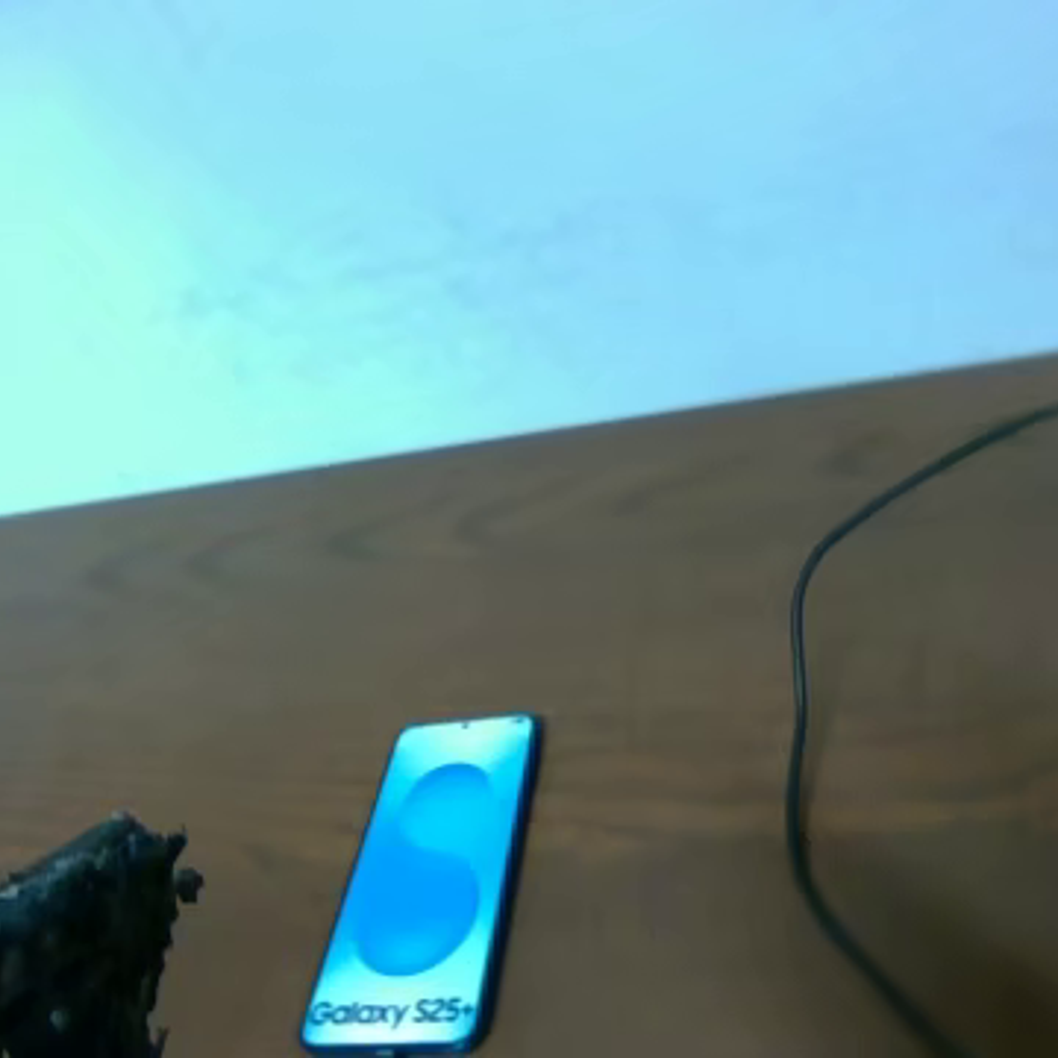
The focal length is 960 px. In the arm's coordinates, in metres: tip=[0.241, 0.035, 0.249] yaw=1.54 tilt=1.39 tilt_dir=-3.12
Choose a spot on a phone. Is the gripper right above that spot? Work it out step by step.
Phone: pixel (418, 936)
Going straight down, the gripper lands: below the picture
Gap right in the picture ≈ -0.135 m
Gap up in the picture ≈ 0.156 m
Picture right, in the arm's axes = (cos(yaw), sin(yaw)) = (cos(1.54), sin(1.54)) = (0.031, 1.000)
Picture up, in the arm's axes = (-sin(yaw), cos(yaw)) = (-1.000, 0.031)
Move = gap right · picture right + gap up · picture up = -0.135 · (0.031, 1.000) + 0.156 · (-1.000, 0.031) = (-0.160, -0.130) m
Goal = tip + move = (0.241, 0.035) + (-0.160, -0.130) = (0.081, -0.095) m
Length of the move = √((-0.160)² + (-0.130)²) = 0.206 m
Lined up (within 0.02 m)? 0.206 ≥ 0.02, so no
